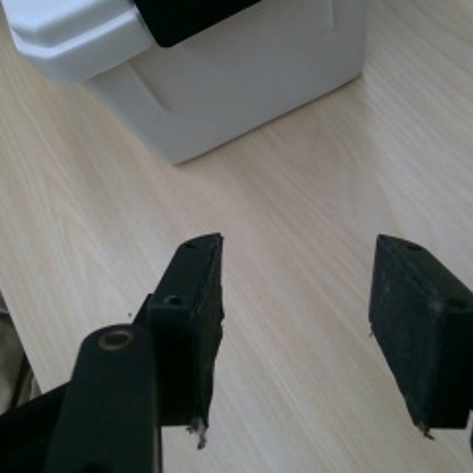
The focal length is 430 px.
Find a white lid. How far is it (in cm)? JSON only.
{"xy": [77, 36], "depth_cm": 17.9}
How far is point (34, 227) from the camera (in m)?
0.32
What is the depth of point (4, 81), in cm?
37.7
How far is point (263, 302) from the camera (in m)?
0.27
